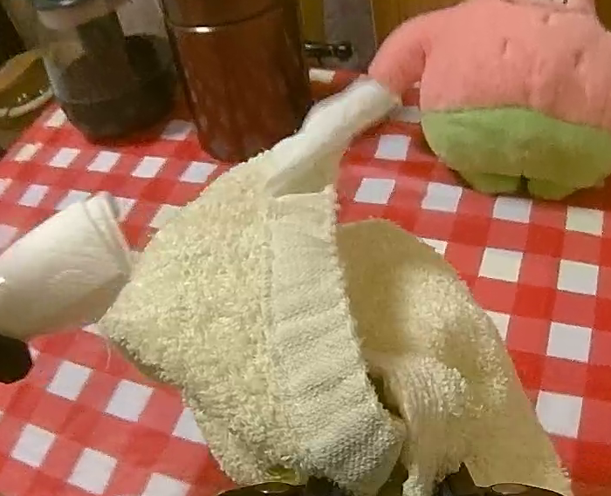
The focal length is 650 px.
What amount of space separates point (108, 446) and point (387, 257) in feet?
1.049

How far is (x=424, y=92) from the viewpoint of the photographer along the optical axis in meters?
0.473

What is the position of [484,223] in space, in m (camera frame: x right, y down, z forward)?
(0.131, -0.019, 0.469)

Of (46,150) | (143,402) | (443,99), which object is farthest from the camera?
(46,150)

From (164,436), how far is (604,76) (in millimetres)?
379

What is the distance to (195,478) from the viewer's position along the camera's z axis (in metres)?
0.371

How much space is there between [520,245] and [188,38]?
30.5cm

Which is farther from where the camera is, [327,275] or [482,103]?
[482,103]

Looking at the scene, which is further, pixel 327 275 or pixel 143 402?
pixel 143 402

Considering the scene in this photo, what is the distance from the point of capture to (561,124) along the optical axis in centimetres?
41.4

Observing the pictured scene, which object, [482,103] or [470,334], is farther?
[482,103]

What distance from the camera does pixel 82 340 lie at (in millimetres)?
464

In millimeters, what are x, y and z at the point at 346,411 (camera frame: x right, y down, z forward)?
(7, 28, 108)

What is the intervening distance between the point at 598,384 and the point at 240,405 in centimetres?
31.3

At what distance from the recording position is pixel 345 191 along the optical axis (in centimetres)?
52.2

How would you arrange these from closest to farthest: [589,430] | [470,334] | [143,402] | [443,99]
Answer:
[470,334] → [589,430] → [143,402] → [443,99]

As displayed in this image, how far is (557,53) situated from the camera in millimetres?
400

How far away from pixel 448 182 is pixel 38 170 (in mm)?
404

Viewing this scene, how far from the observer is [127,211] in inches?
21.91

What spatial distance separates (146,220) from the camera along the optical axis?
1.789ft

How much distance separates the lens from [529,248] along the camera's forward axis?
445 millimetres

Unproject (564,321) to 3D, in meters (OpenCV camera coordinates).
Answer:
(0.167, 0.046, 0.398)

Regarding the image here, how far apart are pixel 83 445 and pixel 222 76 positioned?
30.5cm
